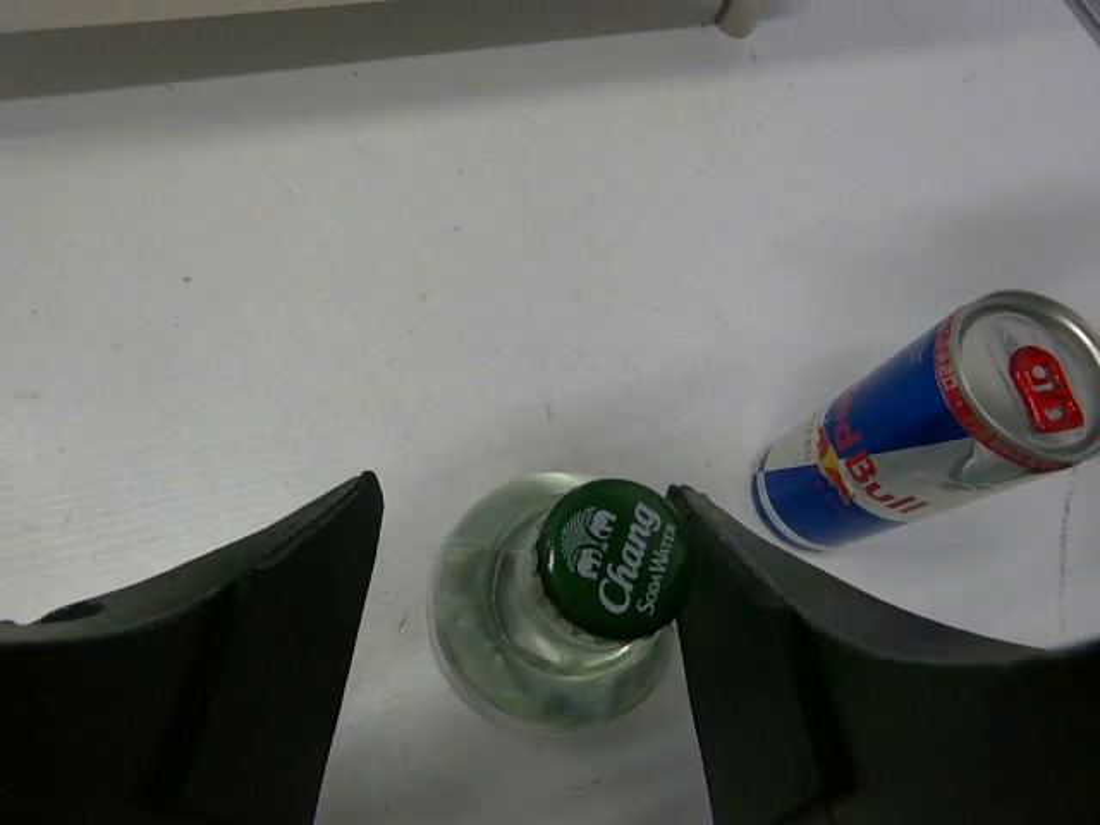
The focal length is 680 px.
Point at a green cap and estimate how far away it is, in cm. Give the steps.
Position in the image: (612, 550)
Opposite edges: (613, 480), (613, 638)
Apparent size = 638 - 480 = 158 px
Actual size: about 2.5 cm
Depth = focal length * actual size / apparent size = 680 * 2.5 / 158 = 10.8 cm
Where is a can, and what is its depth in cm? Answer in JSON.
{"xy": [983, 408], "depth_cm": 17.7}
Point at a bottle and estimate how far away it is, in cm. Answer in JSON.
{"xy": [562, 574], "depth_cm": 10.7}
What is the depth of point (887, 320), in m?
0.348
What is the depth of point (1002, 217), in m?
0.389
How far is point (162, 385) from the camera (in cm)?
27.9
